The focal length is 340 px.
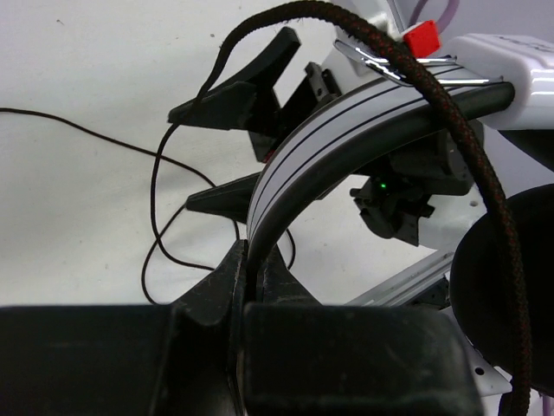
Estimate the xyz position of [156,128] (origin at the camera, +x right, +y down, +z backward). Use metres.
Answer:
(-0.162, -0.117, -0.481)

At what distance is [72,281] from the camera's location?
42.5 centimetres

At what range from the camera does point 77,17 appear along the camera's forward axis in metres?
0.453

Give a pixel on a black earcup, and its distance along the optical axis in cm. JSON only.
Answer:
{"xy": [493, 277], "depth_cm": 16.1}

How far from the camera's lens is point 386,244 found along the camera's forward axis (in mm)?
618

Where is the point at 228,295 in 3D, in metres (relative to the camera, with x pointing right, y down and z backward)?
(-0.011, 0.021, -0.086)

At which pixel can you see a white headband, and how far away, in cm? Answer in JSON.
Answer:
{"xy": [346, 121], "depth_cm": 9.7}

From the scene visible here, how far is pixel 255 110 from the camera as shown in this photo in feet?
1.010

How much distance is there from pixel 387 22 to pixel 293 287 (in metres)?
0.186

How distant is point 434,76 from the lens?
90 millimetres

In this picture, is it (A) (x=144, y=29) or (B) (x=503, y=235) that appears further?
(A) (x=144, y=29)

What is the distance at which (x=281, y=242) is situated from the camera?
1.768ft

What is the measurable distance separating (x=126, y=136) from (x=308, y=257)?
328mm

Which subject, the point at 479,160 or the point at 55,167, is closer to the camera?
the point at 479,160

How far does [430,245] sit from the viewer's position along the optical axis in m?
0.338

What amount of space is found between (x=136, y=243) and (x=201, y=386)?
1.432ft

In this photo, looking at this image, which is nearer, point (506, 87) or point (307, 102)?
point (506, 87)

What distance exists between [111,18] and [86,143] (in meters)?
0.183

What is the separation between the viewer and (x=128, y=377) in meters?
0.031
